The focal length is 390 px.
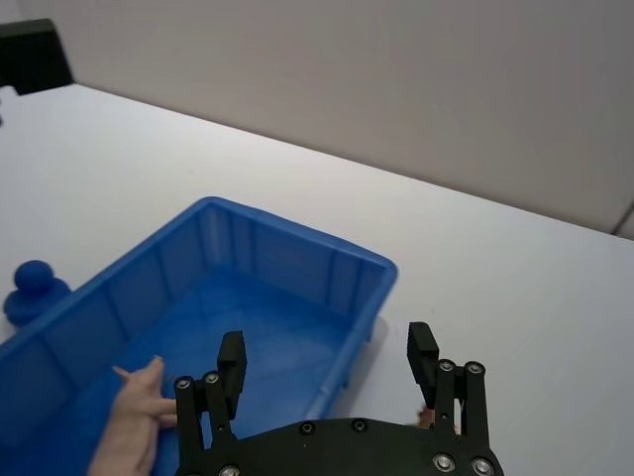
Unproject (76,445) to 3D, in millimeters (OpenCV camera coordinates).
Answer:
(-151, 132, 245)

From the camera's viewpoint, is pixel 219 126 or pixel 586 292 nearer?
pixel 586 292

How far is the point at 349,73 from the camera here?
1.615 feet

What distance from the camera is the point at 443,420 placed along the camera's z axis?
130 mm

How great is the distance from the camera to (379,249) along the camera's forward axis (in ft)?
1.35

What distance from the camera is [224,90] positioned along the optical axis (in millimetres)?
592

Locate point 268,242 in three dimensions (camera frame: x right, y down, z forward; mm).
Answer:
(-39, 3, 327)

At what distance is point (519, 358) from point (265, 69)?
0.47 m

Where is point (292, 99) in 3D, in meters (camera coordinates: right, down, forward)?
(-0.032, -0.196, 0.549)

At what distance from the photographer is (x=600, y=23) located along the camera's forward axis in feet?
1.18

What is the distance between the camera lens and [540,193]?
469 millimetres

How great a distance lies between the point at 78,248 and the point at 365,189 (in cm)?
32.4

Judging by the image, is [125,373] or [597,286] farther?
[597,286]

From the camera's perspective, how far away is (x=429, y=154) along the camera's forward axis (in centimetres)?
50.5

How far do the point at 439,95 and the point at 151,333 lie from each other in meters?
0.40

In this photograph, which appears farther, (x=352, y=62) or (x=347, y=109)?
(x=347, y=109)

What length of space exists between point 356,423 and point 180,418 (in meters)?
0.06

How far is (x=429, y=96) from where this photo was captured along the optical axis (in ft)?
1.52

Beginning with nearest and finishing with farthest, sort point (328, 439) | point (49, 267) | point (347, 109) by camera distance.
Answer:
point (328, 439) → point (49, 267) → point (347, 109)

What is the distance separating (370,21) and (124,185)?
0.35m

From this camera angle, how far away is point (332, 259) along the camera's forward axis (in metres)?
0.30

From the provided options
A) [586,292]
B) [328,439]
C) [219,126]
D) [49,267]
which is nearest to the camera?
[328,439]

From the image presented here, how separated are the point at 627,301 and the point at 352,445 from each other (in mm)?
391
